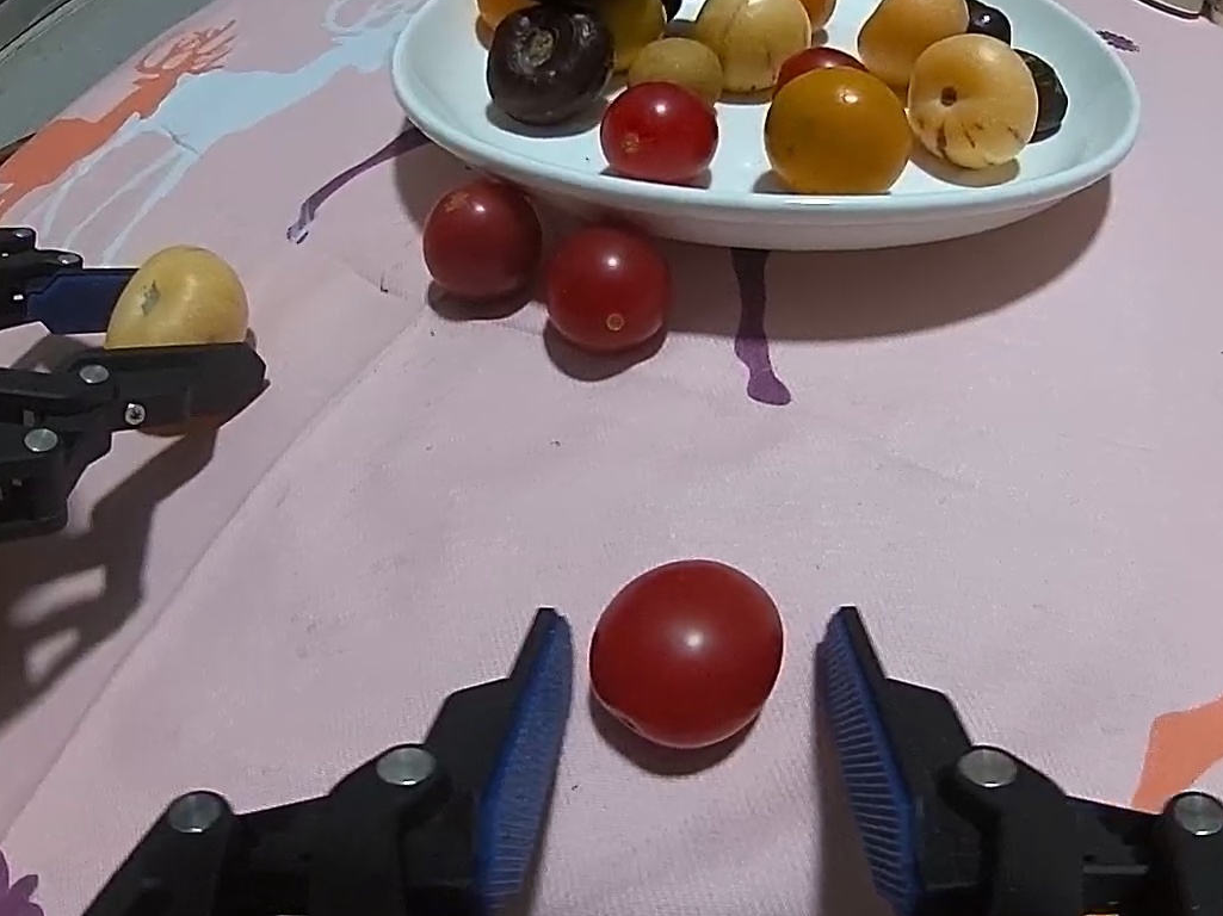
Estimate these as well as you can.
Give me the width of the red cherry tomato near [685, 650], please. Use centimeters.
About 2.8 cm, judging by the image.
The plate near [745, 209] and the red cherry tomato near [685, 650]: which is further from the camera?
the plate
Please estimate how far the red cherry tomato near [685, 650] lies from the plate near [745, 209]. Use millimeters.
Somewhere around 90 mm.
